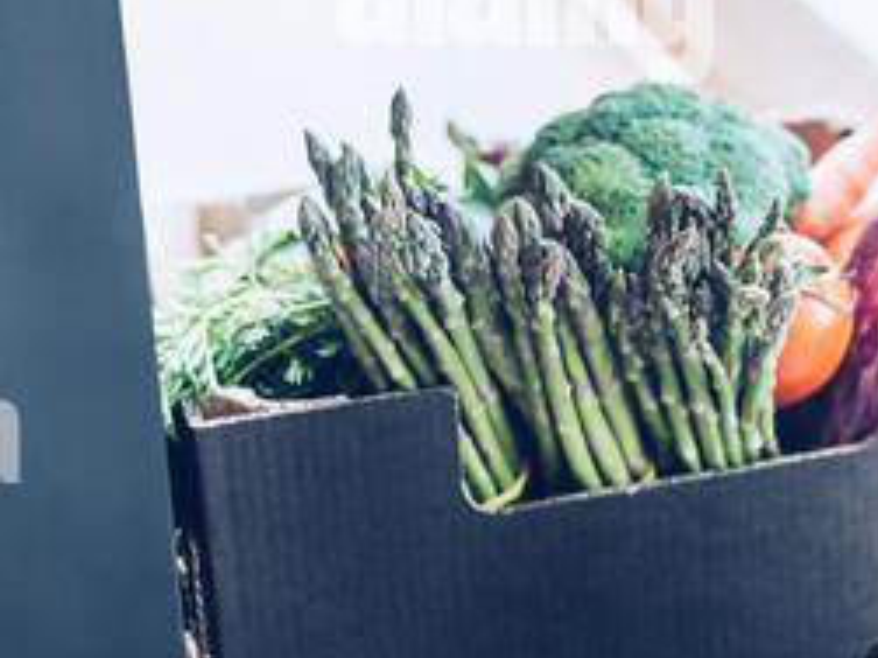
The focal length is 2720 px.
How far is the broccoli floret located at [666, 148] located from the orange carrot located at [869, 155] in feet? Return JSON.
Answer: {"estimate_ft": 0.5}
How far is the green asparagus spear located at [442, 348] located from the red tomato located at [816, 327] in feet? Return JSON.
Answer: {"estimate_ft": 0.6}
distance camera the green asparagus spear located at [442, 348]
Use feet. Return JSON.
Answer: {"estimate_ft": 3.8}
